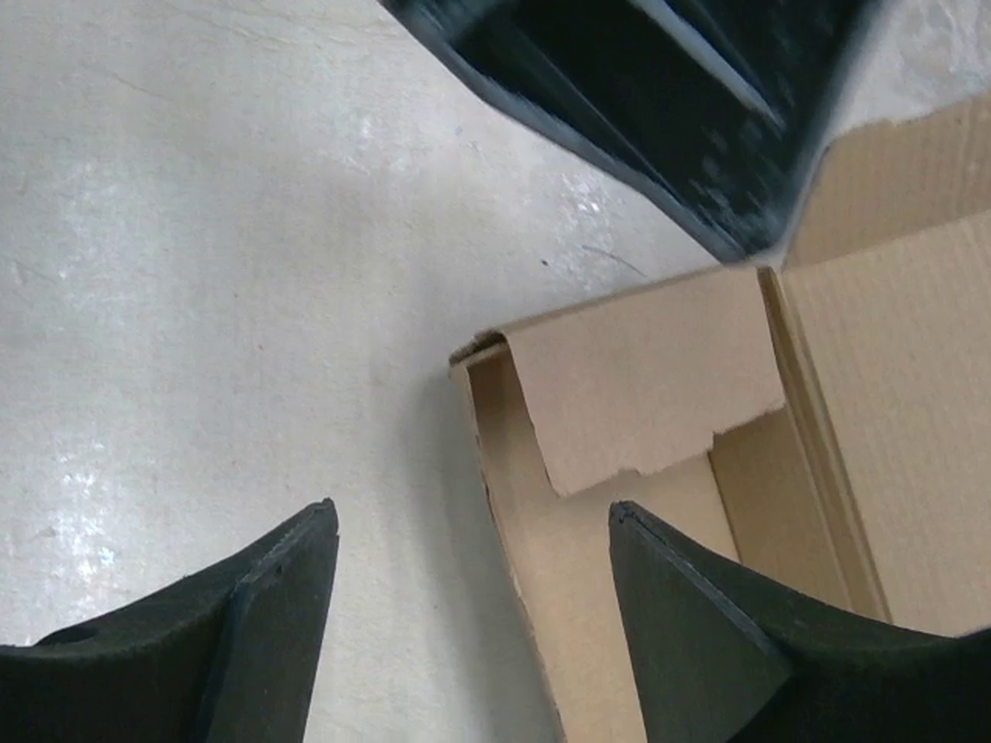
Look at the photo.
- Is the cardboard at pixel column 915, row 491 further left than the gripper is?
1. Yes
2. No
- 2
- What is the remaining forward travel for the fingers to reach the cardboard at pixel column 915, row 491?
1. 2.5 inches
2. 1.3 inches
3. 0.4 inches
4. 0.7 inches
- 2
